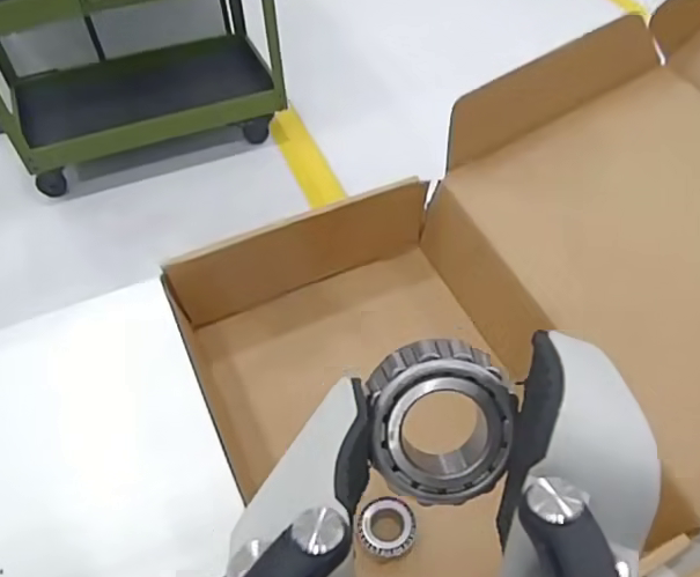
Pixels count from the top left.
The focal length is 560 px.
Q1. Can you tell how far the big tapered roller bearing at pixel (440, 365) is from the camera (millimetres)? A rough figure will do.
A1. 118 mm

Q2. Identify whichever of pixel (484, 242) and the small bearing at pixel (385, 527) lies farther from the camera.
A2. pixel (484, 242)

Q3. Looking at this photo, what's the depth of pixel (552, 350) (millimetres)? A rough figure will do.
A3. 107 mm

